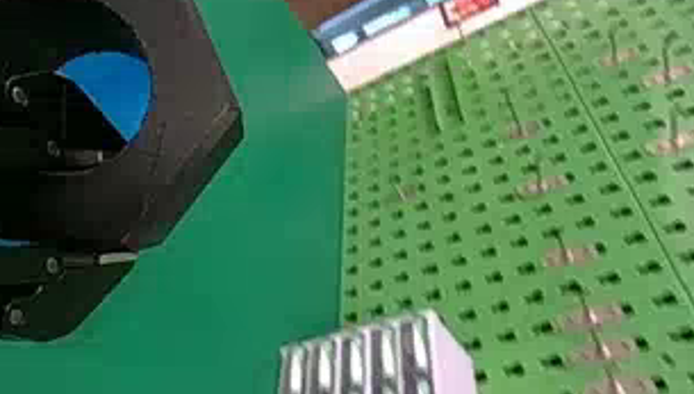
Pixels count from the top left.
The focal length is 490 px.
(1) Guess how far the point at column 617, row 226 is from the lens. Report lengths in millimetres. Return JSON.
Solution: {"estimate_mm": 712}
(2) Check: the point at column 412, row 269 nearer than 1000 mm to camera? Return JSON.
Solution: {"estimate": true}
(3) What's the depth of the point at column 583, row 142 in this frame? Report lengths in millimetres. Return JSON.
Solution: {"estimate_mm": 843}
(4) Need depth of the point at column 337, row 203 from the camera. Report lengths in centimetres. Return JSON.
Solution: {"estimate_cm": 103.4}
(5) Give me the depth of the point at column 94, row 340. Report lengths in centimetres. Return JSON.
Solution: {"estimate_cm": 42.9}
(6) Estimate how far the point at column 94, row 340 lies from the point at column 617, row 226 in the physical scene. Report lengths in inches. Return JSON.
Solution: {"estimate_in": 26.8}
